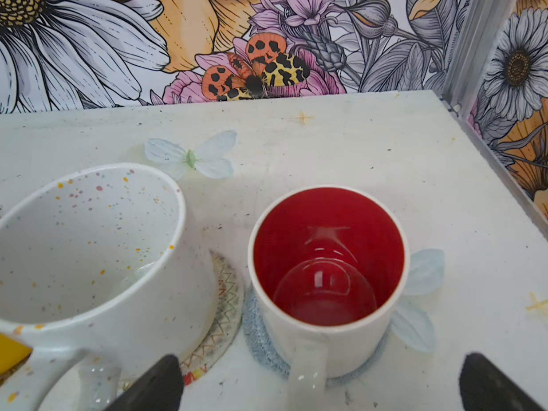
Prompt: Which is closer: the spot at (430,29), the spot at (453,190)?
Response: The spot at (453,190) is closest.

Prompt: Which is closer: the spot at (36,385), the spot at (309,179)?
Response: The spot at (36,385) is closest.

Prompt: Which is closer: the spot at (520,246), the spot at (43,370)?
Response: The spot at (43,370) is closest.

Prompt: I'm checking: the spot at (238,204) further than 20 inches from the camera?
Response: Nope.

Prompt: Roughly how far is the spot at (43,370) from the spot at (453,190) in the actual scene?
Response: I get 12.6 inches.

